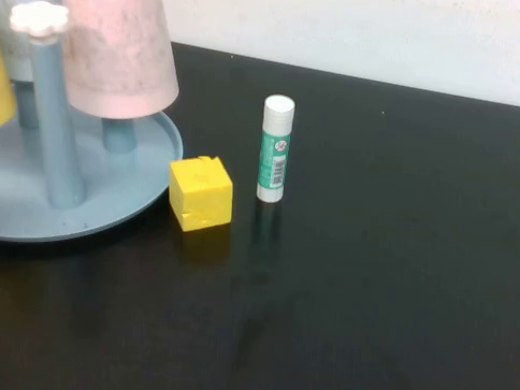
The distance from the camera to the yellow cube at x=201, y=188 is 14 in.
The image puts the pinkish cup at a depth of 14 in.
